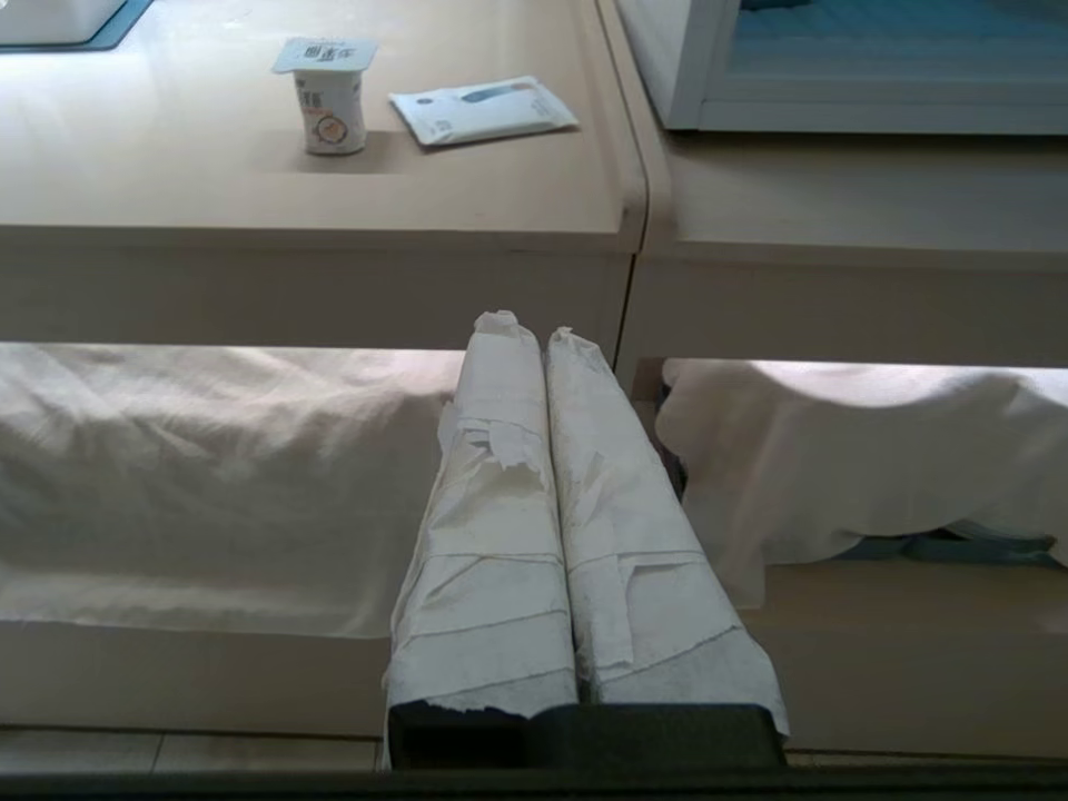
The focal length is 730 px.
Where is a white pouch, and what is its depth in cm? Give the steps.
Position in the image: (497, 109)
Edges: (406, 122), (559, 101)
Size in the image = sqrt((559 - 406)**2 + (122 - 101)**2) = 154 px
Real size ~ 12.1 cm
Distance = focal length * real size / size in the image = 730 * 12.1 / 154 = 57.4 cm
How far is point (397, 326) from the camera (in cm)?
49.3
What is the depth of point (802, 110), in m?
0.500
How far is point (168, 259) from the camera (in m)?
0.460
